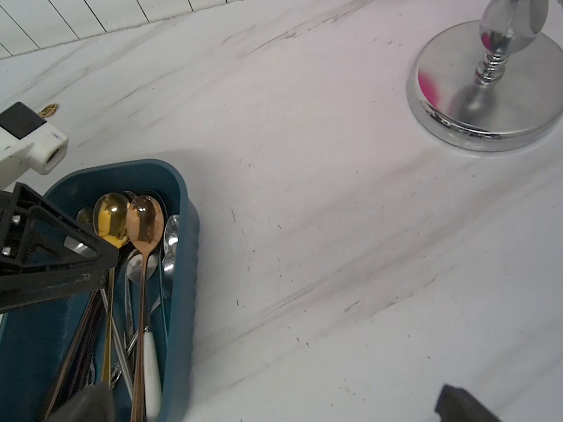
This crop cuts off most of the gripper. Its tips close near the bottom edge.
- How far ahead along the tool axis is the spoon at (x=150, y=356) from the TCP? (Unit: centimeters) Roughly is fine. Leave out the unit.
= 16
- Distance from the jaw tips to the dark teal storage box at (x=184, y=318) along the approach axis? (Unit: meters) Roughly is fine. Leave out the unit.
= 0.17
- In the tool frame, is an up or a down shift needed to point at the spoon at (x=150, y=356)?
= down
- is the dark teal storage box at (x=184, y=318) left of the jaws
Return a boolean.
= true
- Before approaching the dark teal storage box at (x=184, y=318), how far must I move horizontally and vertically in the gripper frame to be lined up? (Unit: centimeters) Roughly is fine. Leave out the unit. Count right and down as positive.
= (-8, 13)
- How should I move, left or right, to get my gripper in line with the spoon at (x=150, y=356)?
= left
